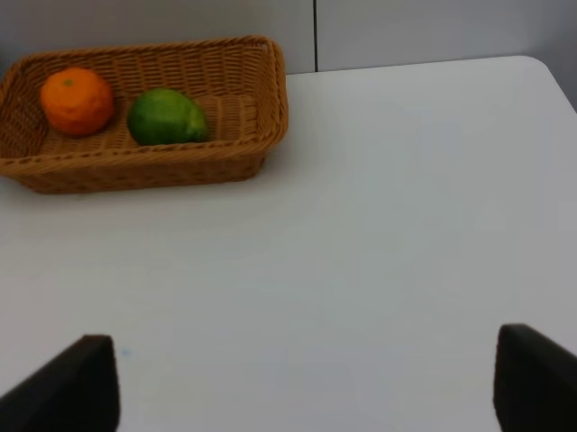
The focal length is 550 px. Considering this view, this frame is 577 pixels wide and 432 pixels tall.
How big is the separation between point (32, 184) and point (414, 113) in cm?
41.5

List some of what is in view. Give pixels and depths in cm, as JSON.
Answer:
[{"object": "tan basket", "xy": [271, 99], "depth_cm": 58.2}]

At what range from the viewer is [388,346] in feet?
1.41

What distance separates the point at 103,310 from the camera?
0.46 metres

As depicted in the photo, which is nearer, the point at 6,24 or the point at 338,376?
the point at 338,376

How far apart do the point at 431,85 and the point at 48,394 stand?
64.7cm

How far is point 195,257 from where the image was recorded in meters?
0.50

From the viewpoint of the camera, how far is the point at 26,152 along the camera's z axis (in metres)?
0.59

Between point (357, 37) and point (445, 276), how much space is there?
0.34 m

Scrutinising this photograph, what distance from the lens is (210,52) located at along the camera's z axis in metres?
0.64

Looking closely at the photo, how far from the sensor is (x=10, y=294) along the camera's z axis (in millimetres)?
480

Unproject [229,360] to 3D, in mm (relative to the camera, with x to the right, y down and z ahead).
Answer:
(-47, 111, 426)

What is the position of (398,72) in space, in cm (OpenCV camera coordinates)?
(13.7, -18.3, 69.7)

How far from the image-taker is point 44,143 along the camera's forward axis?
0.62 metres

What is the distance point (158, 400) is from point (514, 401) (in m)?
0.34

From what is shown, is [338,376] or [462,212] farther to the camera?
[462,212]

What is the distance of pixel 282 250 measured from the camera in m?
0.50
